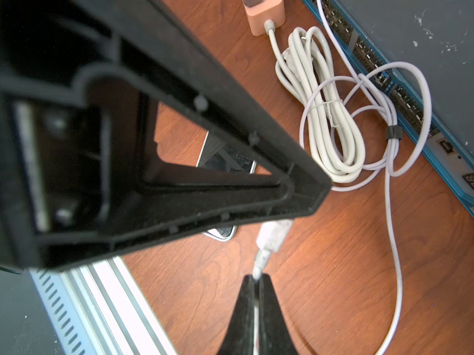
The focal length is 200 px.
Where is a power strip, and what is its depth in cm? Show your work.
Position in the image: (264, 16)
Edge pixels: (247, 18), (285, 18)
Apparent span = 285 - 247 = 38 px
True span ≈ 5.1 cm
Depth = focal length · true span / apparent span = 200 · 5.1 / 38 = 26.8 cm
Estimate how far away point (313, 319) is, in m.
0.212
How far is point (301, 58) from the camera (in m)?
0.221
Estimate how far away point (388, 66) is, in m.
0.184
